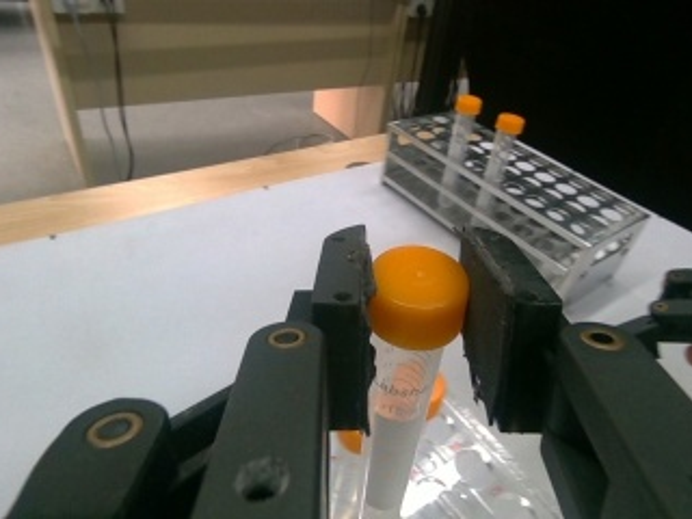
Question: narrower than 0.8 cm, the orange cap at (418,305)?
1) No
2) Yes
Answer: 1) No

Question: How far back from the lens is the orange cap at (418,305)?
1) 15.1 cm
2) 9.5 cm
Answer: 2) 9.5 cm

